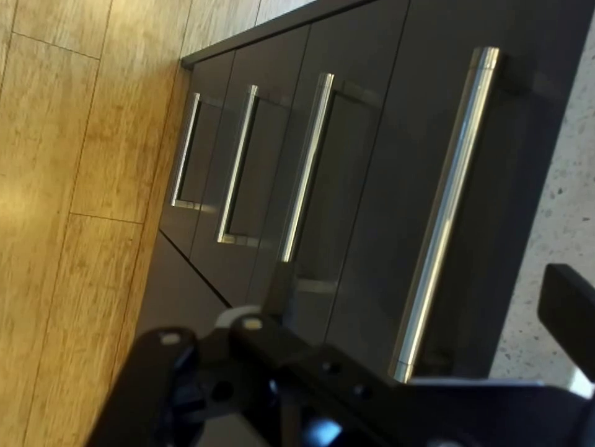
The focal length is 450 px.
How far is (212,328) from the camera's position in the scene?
1.809ft

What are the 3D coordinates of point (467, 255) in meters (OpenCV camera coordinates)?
(0.094, 0.018, 0.245)

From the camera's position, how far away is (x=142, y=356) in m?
0.10

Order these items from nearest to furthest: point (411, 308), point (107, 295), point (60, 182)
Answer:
point (411, 308)
point (60, 182)
point (107, 295)

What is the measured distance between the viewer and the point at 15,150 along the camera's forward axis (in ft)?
2.80

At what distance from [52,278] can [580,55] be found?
0.95 m

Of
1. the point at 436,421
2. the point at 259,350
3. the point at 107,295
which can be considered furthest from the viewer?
the point at 107,295

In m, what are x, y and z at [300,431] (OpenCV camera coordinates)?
(0.001, 0.045, 0.099)

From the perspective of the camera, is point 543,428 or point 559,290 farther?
point 559,290

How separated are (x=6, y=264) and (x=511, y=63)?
92.4 centimetres

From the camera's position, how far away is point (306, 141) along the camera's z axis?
0.36m

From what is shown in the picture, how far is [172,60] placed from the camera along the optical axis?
37.12 inches

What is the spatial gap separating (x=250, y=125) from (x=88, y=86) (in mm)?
535

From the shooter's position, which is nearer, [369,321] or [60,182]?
[369,321]

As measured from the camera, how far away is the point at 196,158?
0.73 m

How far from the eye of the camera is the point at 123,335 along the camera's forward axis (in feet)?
3.27

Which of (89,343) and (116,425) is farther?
(89,343)

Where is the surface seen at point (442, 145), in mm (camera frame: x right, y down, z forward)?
(89, -48, 273)

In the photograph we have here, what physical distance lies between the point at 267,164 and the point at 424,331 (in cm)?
30.8

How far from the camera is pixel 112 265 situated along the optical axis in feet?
3.16

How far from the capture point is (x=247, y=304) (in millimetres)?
479

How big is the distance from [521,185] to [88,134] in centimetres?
86.1

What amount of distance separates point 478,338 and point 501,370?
3.5 cm
